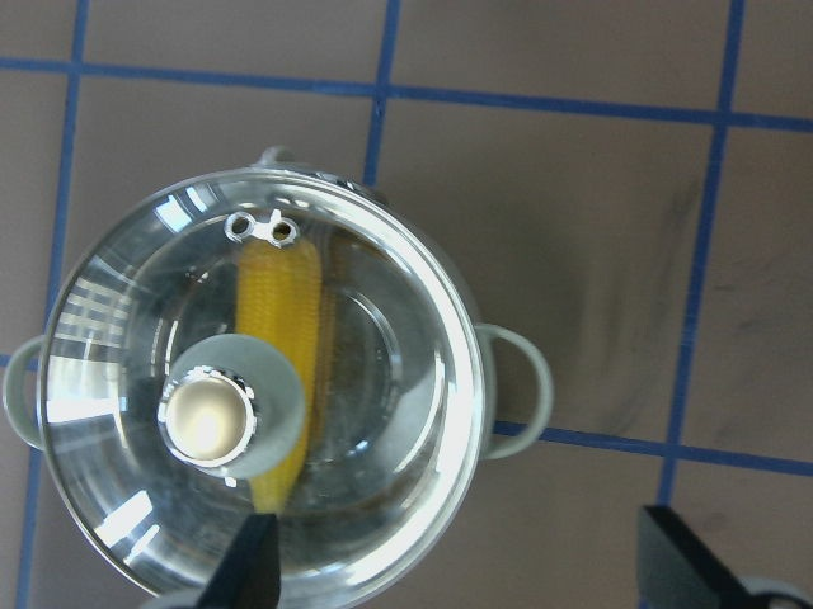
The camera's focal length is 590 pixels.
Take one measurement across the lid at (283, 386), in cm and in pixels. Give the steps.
True size ~ 22.3 cm
Endpoints: (44, 359), (480, 409)
Apparent size = sqrt((480 - 44)**2 + (409 - 359)**2) = 439 px
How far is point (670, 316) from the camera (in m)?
0.40
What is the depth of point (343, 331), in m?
0.34
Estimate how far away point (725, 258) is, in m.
0.40
